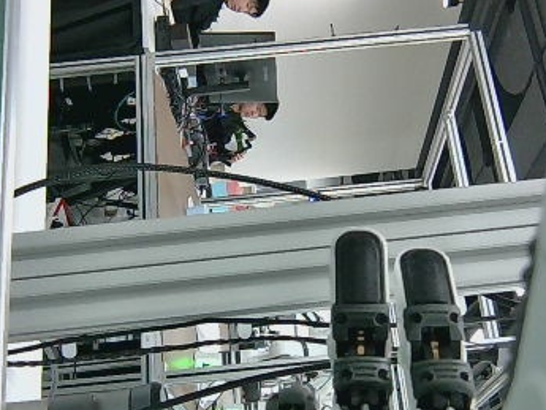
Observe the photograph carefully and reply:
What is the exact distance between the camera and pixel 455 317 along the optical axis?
0.727ft

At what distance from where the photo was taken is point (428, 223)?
1.428 feet

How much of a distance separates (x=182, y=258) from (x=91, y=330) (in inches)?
2.65

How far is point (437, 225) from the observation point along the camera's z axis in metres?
0.435

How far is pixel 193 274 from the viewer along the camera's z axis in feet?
1.409

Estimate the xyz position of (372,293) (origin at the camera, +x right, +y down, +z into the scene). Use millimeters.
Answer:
(31, 28, 228)

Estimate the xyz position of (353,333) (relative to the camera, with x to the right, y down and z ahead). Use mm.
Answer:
(25, 39, 221)

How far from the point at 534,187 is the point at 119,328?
0.859 ft

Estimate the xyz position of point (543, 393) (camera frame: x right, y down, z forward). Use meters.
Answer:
(0.024, 0.017, 0.064)

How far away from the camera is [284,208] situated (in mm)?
442

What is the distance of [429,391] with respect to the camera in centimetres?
20.2

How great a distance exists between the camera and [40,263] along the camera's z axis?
0.435 meters

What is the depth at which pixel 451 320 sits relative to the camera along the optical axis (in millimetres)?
220

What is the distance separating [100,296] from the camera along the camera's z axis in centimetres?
42.8

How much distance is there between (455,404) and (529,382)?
0.461 ft
